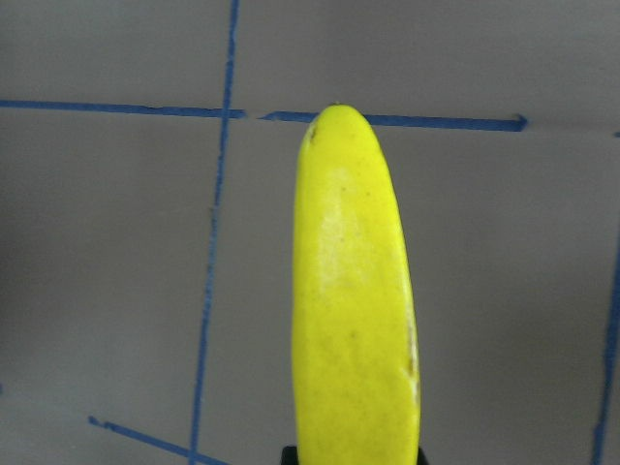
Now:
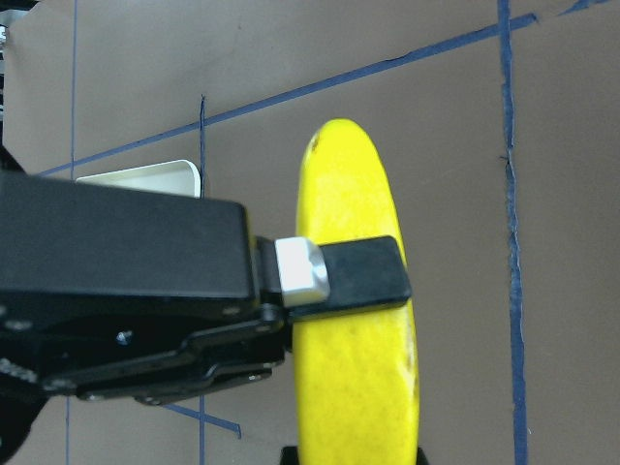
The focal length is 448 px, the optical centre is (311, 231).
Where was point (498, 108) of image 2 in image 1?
[213, 173]
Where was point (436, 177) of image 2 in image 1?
[168, 213]
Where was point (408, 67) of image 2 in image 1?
[160, 119]
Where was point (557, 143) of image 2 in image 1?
[243, 210]
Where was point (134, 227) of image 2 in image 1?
out of view
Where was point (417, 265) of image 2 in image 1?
[148, 277]
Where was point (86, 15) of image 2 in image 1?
out of view
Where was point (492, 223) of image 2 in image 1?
[199, 256]
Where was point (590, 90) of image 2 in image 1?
[266, 178]
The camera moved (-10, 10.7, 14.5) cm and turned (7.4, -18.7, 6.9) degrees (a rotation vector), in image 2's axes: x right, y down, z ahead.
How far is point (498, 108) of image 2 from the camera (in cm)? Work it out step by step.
Same point in image 1: (213, 173)
Lens distortion: small
Corrected for the turn = (213, 173) rotated by (-7.4, 18.7, -6.9) degrees = (358, 235)
Shift in x = 358 - 498 = -140 px
Pixels from centre = 358 - 311 = 47 px
Depth = (focal length * move right - pixels from centre * move ahead) / shift = (448 * (-10) - 47 * 14.5) / (-140) = (-4480 - 681.5) / (-140) = -5161.5 / (-140) = 36.9 cm
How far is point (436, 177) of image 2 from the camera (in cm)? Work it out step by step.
Same point in image 1: (168, 213)
Lens distortion: small
Corrected for the turn = (168, 213) rotated by (-7.4, 18.7, -6.9) degrees = (321, 279)
Shift in x = 321 - 436 = -115 px
Pixels from centre = 321 - 311 = 10 px
Depth = (focal length * move right - pixels from centre * move ahead) / shift = (448 * (-10) - 10 * 14.5) / (-115) = (-4480 - 145) / (-115) = -4625 / (-115) = 40.2 cm
